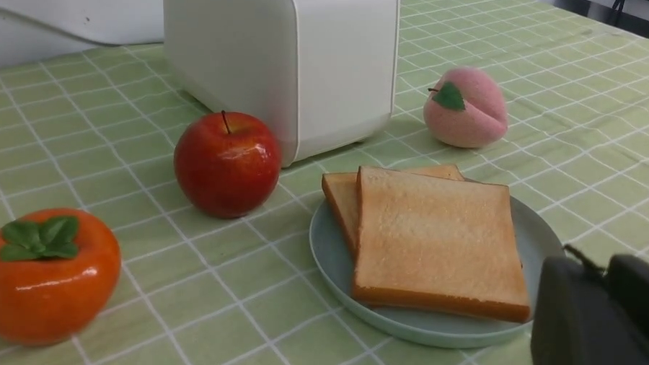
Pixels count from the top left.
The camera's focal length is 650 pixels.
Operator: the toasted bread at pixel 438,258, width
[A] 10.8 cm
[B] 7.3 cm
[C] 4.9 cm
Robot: A
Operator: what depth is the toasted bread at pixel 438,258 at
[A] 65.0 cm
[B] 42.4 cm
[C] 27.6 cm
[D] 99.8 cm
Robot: B
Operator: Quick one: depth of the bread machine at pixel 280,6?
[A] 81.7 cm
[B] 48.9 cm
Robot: B
